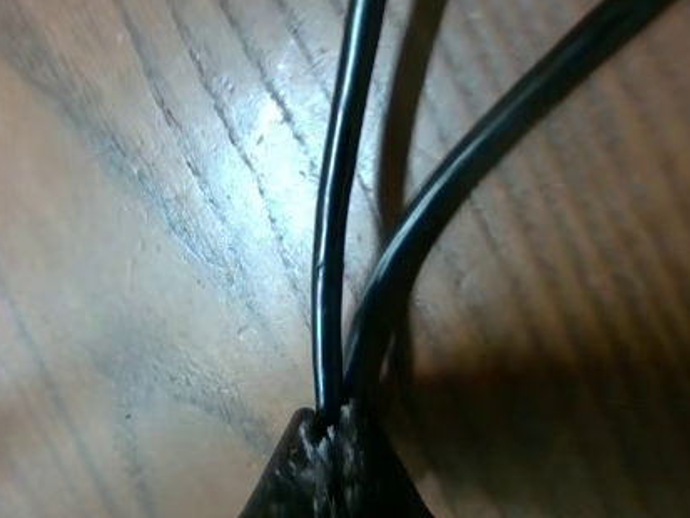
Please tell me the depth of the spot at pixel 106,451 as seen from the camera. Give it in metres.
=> 0.137 m.
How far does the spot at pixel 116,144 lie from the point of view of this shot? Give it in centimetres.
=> Somewhere near 10.4 cm.
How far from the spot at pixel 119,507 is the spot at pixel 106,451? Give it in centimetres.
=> Looks like 1.8 cm.
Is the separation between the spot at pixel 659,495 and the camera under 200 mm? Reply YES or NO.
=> YES.
